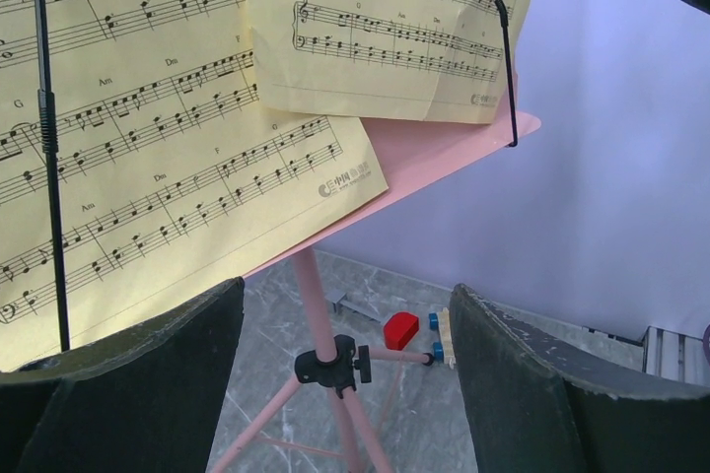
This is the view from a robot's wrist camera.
Fingertips to the black stand seen at (45, 93), what's the distance?
Looks like 13.0 centimeters.

Relative to my gripper, is the page seen at (399, 59) on the left or the right?
Right, judging by the image.

If the hand keeps moving straight where it points, how far until the fingertips are level with the page seen at (399, 59)?
Roughly 15.3 centimeters ahead of the tips.

